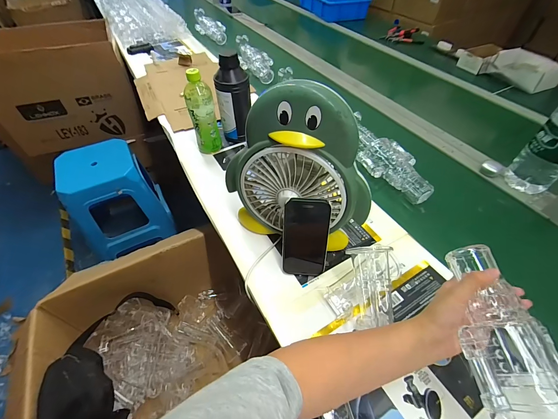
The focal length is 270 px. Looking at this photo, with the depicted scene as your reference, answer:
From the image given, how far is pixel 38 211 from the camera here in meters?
1.592

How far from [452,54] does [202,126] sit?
1.248 m

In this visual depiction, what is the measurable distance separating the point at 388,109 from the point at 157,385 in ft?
3.505

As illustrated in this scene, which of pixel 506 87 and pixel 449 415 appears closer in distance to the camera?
pixel 449 415

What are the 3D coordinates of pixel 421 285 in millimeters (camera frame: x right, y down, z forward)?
(257, 137, 482)

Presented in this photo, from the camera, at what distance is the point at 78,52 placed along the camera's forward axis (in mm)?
1039

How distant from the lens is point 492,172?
668 mm

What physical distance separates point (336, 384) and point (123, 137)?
142.8 cm

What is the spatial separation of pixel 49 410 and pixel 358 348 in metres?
0.544

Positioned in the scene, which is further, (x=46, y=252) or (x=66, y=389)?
(x=46, y=252)

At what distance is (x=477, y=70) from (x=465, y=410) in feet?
3.913

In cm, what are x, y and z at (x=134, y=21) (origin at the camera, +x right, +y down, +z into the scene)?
(-64.6, -83.6, 119.3)

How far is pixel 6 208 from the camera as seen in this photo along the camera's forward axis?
1.598m

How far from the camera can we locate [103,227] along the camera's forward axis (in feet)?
5.011

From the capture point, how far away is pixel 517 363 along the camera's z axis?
12.46 inches

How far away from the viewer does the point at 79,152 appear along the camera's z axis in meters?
1.169

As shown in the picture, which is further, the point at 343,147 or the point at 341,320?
the point at 341,320

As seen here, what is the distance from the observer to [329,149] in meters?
0.390

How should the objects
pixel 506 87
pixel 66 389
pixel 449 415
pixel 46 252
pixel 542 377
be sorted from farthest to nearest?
pixel 46 252 → pixel 506 87 → pixel 66 389 → pixel 449 415 → pixel 542 377

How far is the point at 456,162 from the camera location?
70.6 centimetres

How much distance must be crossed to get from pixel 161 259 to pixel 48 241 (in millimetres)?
1266

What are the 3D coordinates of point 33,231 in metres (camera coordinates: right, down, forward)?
(-1.396, 0.127, 1.523)

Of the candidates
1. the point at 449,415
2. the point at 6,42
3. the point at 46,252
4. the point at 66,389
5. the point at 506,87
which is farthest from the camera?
the point at 46,252
